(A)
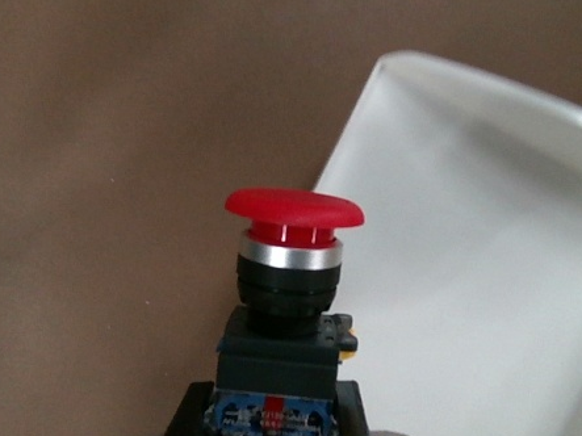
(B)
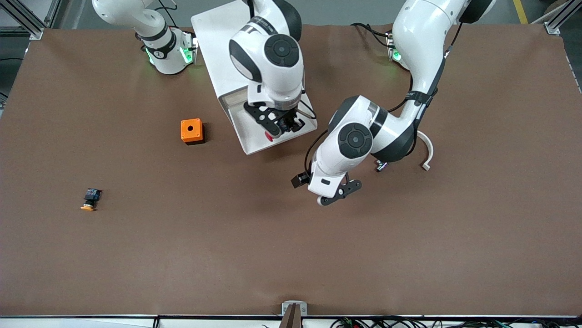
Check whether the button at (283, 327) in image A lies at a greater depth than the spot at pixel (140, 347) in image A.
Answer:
no
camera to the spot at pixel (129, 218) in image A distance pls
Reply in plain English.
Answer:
Depth: 379 mm.
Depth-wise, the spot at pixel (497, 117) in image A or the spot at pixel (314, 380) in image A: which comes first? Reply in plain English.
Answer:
The spot at pixel (314, 380) in image A is in front.
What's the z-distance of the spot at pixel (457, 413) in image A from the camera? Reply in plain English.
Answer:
I'd say 257 mm.
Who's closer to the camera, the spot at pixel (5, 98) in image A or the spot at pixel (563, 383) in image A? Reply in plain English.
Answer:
The spot at pixel (563, 383) in image A is closer to the camera.
